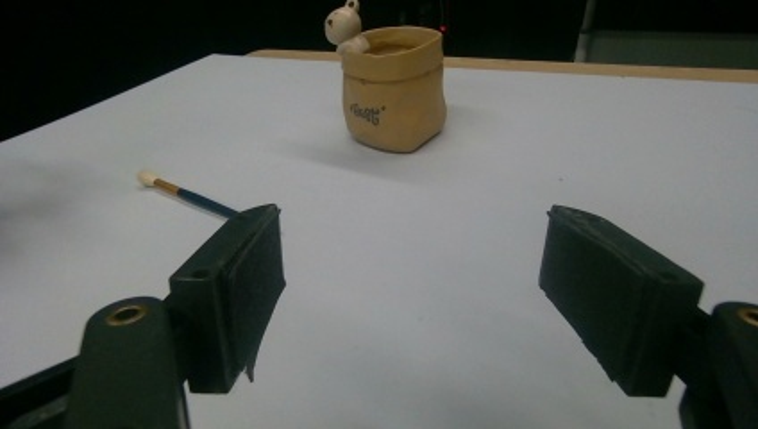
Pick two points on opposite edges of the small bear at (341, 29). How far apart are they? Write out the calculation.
Real size: about 2.6 cm
Edge pixels: (325, 34), (360, 25)
Size in the image = sqrt((360 - 325)^2 + (34 - 25)^2) = 36 px
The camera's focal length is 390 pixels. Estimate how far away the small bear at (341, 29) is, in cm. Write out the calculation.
Distance from the camera = focal length * real size / size in the image = 390 * 2.6 / 36 = 28.2 cm
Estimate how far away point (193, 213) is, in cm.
28.3
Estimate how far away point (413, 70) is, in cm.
26.6
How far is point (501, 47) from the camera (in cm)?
167.5
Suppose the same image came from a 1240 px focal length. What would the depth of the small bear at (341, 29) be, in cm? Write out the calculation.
Distance from the camera = focal length * real size / size in the image = 1240 * 2.6 / 36 = 89.6 cm
